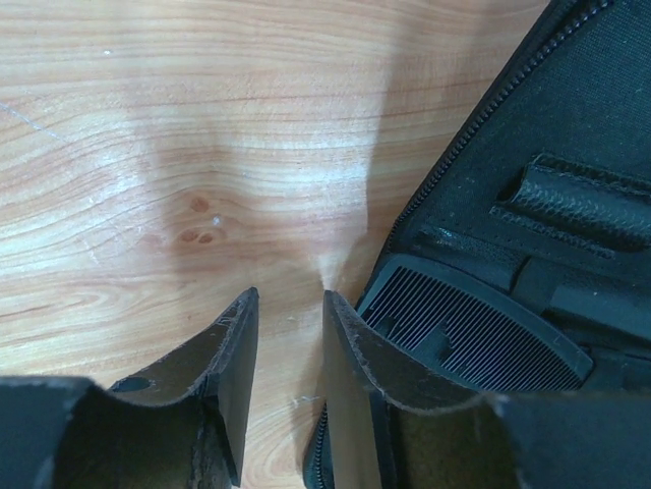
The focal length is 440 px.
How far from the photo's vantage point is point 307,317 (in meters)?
0.158

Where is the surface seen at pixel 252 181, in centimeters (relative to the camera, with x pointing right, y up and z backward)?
(-2.3, 2.0, -13.9)

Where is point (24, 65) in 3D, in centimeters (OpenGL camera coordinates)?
(-8.2, 4.9, -11.4)

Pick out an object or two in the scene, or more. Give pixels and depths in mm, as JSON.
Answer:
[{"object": "comb", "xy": [463, 331], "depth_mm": 169}, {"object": "case", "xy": [607, 91], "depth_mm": 146}]

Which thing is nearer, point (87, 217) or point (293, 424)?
point (87, 217)

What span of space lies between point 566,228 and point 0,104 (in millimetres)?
180

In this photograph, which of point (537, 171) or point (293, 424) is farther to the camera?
point (293, 424)

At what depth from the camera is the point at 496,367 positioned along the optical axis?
0.587ft

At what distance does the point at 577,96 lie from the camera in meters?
0.144

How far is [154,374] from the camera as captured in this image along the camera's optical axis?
0.076 meters

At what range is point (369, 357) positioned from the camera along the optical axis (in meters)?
0.090

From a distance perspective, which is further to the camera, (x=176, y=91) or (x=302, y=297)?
(x=302, y=297)

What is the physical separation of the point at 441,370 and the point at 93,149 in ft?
0.480

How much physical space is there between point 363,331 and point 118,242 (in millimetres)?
82

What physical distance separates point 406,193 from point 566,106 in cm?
5.6

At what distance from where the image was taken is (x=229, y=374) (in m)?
0.080

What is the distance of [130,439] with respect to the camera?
3.8 centimetres

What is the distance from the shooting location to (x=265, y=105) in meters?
0.133
